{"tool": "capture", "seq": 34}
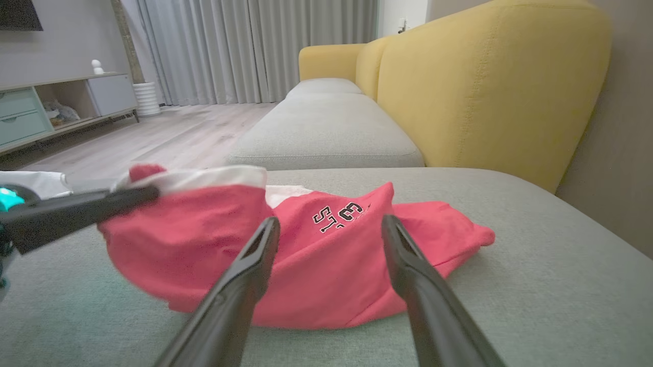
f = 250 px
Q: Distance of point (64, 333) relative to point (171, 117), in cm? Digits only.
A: 321.3
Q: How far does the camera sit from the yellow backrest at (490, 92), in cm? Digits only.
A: 51.7
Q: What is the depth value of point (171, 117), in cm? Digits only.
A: 279.2
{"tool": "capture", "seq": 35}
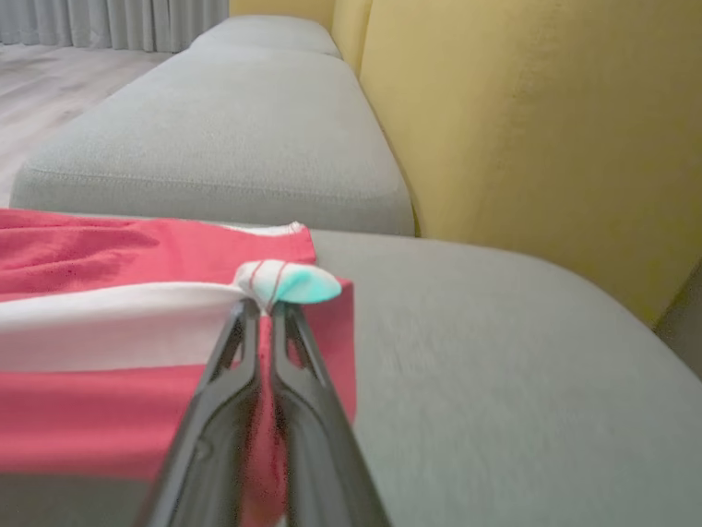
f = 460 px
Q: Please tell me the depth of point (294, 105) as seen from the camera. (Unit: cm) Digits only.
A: 83.5
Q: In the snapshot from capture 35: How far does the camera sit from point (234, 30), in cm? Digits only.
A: 181.6
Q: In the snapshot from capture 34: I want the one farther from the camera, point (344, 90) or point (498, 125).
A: point (344, 90)
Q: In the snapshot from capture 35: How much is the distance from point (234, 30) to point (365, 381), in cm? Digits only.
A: 191.9
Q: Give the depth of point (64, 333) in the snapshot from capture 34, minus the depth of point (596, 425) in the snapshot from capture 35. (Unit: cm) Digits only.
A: -9.0
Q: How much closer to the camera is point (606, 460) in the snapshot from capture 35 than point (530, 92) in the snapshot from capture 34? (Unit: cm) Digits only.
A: 24.9
